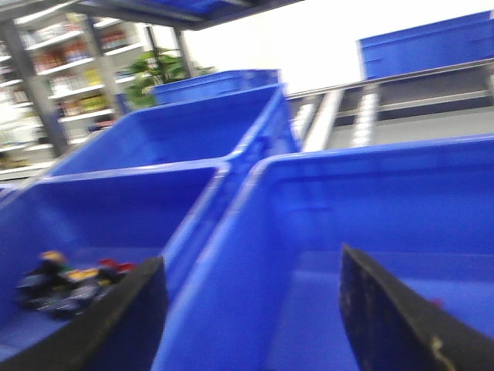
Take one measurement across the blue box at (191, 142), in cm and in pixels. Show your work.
Physical span ~ 47.5 cm
Opposite edges: (52, 168), (290, 124)
Apparent span = sqrt((290 - 52)**2 + (168 - 124)**2) = 242 px
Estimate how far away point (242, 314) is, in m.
0.394
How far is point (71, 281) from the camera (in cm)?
62.4
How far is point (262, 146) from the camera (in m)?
0.623
